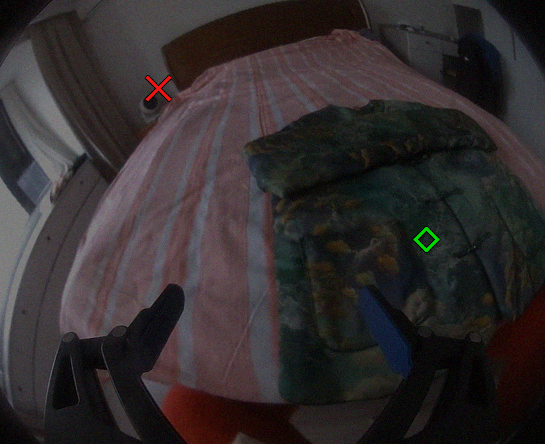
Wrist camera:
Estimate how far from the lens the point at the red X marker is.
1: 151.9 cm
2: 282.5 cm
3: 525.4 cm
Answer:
1
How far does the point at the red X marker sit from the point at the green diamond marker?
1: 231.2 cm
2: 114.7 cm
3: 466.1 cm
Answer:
1
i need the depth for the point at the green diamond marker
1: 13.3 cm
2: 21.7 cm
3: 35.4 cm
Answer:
2
